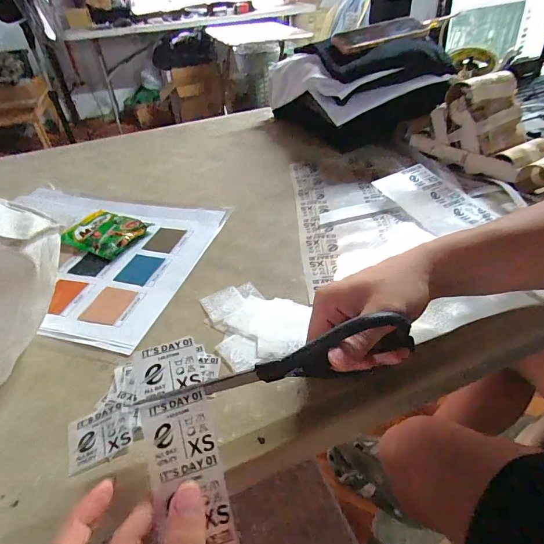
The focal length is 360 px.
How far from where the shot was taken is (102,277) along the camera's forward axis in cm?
41.0

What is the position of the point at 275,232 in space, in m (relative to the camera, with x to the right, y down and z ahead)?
(0.005, -0.052, 0.466)

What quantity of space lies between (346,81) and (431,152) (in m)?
0.18

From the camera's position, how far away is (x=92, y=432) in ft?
0.86

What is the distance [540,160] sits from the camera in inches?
19.68

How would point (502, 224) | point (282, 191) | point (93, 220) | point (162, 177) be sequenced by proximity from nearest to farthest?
point (502, 224) < point (93, 220) < point (282, 191) < point (162, 177)

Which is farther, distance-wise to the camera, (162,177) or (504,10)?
(504,10)

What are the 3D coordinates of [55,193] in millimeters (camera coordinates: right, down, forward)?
(-350, -127, 576)

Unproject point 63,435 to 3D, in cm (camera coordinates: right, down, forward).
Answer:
(-15.5, 12.2, 26.3)

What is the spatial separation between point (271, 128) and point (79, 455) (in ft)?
2.25

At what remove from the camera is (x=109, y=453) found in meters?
0.25

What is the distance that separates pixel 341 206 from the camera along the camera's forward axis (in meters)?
0.50

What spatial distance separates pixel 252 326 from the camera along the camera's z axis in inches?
13.24

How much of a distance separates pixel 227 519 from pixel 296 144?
1.983ft

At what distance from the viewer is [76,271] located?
426mm

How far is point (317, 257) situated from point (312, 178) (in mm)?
197

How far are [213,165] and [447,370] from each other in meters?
0.51

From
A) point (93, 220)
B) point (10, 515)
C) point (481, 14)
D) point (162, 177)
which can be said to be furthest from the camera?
point (481, 14)

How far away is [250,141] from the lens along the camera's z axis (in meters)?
0.70

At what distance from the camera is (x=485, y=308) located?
338 millimetres

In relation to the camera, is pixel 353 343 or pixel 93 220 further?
pixel 93 220

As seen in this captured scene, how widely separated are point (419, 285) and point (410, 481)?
39.4 centimetres

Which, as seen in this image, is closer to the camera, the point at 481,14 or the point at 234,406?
the point at 234,406
